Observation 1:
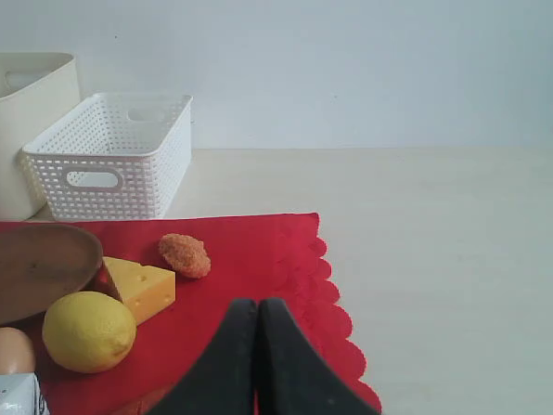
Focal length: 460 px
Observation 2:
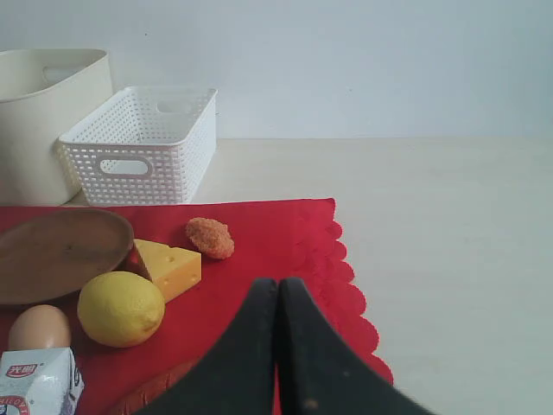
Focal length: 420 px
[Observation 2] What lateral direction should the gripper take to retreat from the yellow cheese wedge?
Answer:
Right.
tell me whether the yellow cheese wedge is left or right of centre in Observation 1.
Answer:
Left.
